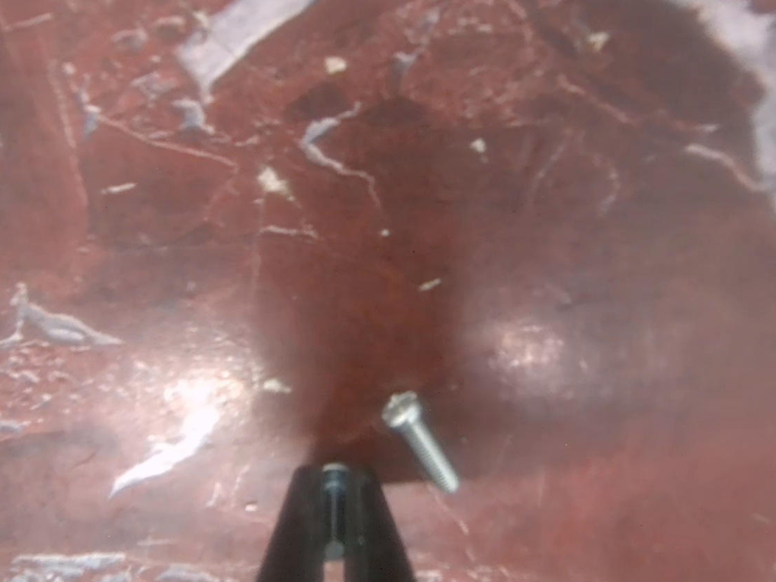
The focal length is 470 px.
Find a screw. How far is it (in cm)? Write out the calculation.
Position in the image: (404, 415)
Edges: (394, 395), (442, 489)
Apparent span = √((442 − 394)² + (489 − 395)²) = 106 px
True span ≈ 2.2 cm
Distance = focal length × true span ÷ apparent span = 470 × 2.2 ÷ 106 = 9.8 cm
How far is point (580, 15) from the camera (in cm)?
7.6
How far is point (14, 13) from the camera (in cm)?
8.2
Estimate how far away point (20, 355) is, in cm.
10.0
